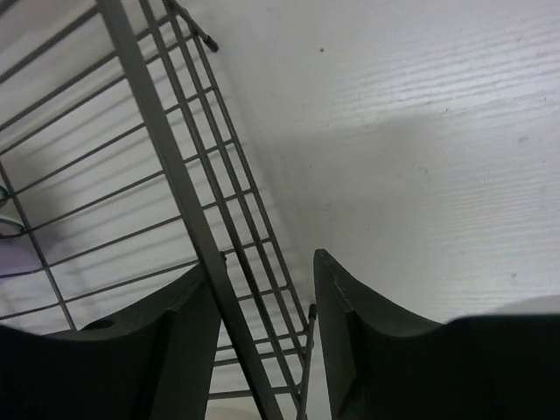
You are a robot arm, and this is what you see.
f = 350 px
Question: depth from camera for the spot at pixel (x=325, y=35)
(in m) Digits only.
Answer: 0.189

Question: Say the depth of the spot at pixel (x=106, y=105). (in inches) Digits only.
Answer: 9.6

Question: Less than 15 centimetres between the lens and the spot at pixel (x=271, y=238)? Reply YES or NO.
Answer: NO

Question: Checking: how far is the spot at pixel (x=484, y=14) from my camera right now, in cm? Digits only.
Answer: 16.5

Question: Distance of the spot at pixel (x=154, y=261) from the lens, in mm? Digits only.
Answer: 262

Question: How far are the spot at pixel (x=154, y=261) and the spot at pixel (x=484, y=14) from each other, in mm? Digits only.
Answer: 255

